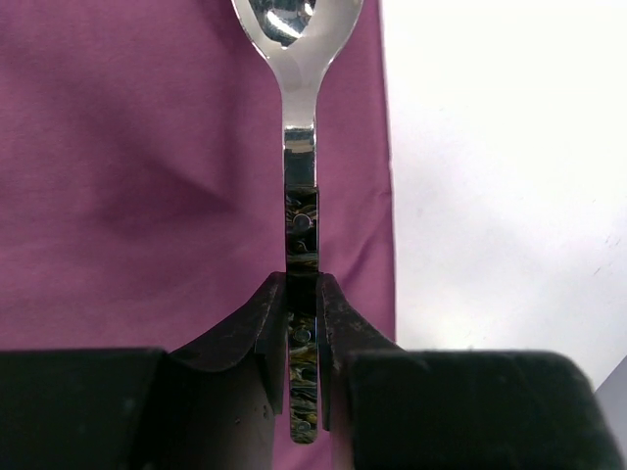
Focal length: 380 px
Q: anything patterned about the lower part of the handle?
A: It has a dark, mottled look with irregular lighter patches, possibly reflections.
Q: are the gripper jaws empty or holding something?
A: Holding something
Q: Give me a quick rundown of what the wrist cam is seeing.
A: A shiny metal spoon is held by its handle between the dark jaws of the gripper, with its bowl running off the top of the frame. Behind it there's a plum-coloured cloth on the left and a plain white surface on the right.
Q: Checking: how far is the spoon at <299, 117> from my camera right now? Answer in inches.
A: about 5.0 in
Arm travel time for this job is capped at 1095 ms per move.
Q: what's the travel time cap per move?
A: The cap is 1095 ms per move.
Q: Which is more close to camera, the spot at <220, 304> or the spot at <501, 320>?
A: the spot at <220, 304>
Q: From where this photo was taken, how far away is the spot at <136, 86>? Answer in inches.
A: about 5.3 in
